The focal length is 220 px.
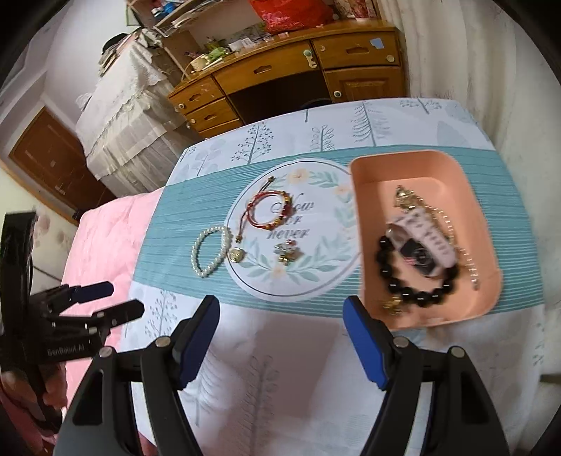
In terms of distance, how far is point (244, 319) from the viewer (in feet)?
0.763

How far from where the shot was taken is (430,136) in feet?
0.773

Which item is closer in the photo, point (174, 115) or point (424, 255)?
point (424, 255)

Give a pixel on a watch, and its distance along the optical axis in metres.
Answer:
[421, 242], 0.167 metres

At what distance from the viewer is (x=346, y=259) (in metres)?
0.217

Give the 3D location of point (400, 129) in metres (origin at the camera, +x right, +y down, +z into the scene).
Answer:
(0.184, -0.173, 0.262)

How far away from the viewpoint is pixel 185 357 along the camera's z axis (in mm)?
69

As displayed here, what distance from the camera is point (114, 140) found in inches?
43.64

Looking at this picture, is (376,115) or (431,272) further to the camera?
(376,115)

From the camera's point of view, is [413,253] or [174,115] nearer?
[413,253]

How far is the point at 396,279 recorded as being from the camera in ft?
0.586

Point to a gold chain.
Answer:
(407,200)

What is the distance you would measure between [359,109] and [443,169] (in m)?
0.205

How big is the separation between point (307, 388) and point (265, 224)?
0.647 ft

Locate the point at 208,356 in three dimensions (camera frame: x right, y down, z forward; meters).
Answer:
(-0.091, 0.143, 0.228)

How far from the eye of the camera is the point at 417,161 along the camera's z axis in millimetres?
196

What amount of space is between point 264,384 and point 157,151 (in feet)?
4.943

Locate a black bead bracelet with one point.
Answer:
(414,291)

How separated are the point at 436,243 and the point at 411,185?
0.093 m

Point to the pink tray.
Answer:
[484,298]

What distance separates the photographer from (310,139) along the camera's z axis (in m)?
0.319

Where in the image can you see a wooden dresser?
[281,81]
